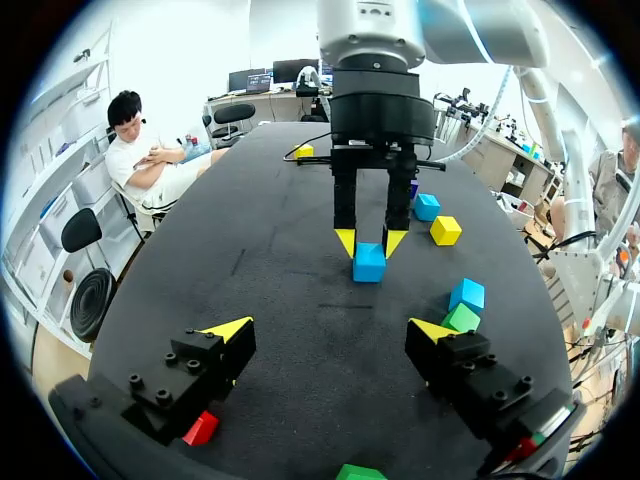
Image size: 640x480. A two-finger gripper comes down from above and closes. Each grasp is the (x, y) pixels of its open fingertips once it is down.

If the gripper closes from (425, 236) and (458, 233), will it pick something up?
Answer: Yes

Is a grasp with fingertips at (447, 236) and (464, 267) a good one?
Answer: No

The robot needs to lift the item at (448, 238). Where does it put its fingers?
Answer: [[416, 230], [466, 242]]

